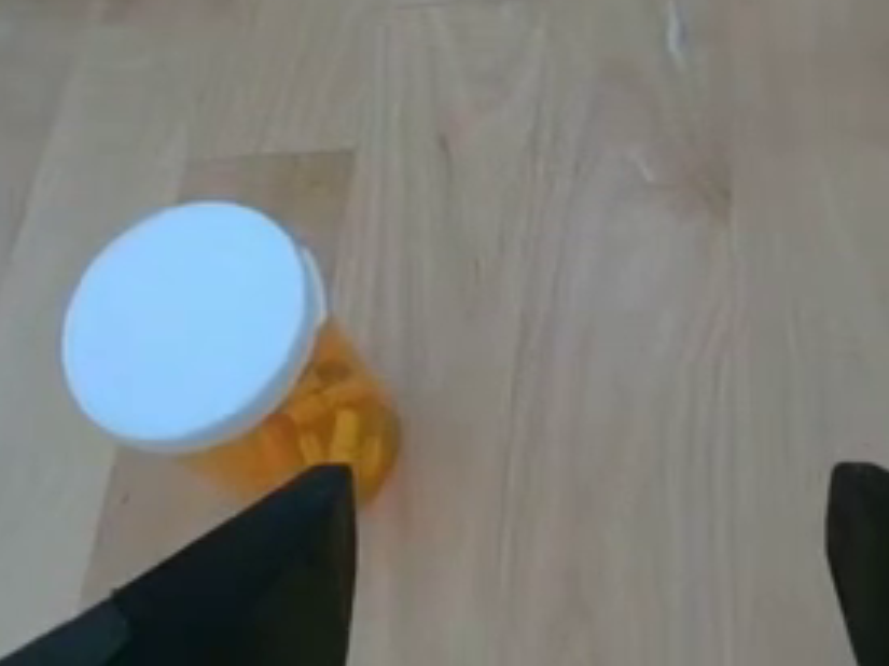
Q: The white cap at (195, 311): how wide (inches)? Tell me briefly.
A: Measured across, the white cap at (195, 311) comes to 1.7 inches.
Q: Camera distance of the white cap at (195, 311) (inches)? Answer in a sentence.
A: As far as I can tell, the white cap at (195, 311) is 6.9 inches from the camera.
